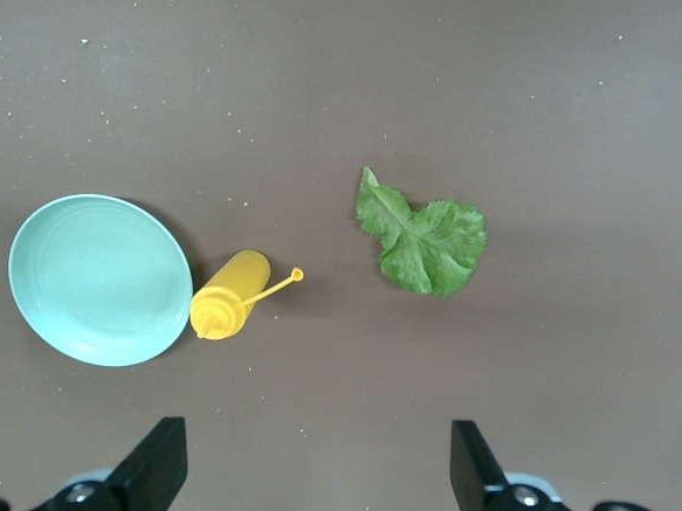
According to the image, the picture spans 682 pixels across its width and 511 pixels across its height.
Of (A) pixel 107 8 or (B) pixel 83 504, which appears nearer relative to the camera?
(B) pixel 83 504

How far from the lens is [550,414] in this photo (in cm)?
56.9

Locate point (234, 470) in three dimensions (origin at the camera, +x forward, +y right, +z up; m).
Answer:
(0.593, -0.141, -0.285)

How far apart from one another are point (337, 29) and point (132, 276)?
349 millimetres

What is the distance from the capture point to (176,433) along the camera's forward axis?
0.466 feet

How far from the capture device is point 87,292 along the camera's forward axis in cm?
52.5

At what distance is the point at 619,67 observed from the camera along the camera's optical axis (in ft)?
1.529

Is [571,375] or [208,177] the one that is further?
[571,375]

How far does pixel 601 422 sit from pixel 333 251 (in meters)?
0.417

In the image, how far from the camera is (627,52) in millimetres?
462

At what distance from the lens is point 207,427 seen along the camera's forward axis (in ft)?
1.891

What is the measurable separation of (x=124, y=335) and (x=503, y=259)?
17.83 inches

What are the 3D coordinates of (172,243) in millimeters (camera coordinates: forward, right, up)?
(498, -183, 13)

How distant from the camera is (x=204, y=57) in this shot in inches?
18.39

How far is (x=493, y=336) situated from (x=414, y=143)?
0.817 ft

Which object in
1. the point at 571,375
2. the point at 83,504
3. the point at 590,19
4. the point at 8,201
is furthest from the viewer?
the point at 571,375

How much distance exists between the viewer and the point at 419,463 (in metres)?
0.588

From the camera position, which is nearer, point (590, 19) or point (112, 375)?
point (590, 19)

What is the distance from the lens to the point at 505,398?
56.3 centimetres

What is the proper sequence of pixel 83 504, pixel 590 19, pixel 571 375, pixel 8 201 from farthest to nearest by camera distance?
1. pixel 571 375
2. pixel 8 201
3. pixel 590 19
4. pixel 83 504

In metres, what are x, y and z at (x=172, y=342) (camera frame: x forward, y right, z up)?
(0.517, -0.191, -0.099)

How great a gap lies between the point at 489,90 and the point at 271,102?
228 millimetres

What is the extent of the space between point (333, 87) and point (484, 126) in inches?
6.51
